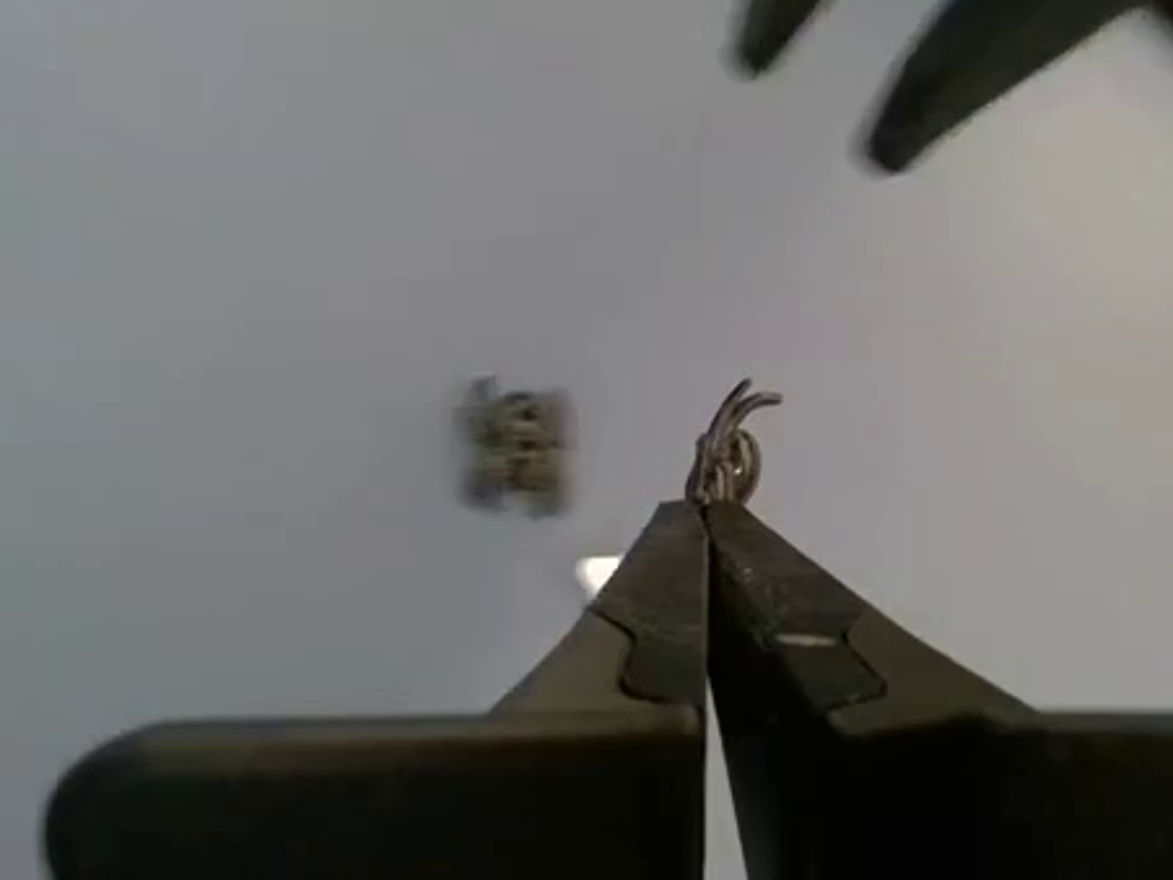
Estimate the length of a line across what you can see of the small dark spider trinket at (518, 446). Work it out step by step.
Physical size ≈ 2.2 cm
Edges: (471, 444), (567, 449)
Size in pixels = √((567 − 471)² + (449 − 444)²) = 96 px
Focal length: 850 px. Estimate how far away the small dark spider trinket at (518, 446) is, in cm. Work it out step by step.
Distance from the camera = focal length × physical size / size in pixels = 850 × 2.2 / 96 = 19.5 cm
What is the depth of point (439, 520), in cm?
17.3
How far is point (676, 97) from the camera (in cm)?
24.7
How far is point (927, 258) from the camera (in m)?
0.27
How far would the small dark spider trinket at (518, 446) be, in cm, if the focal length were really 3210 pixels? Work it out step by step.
Distance from the camera = focal length × physical size / size in pixels = 3210 × 2.2 / 96 = 73.6 cm
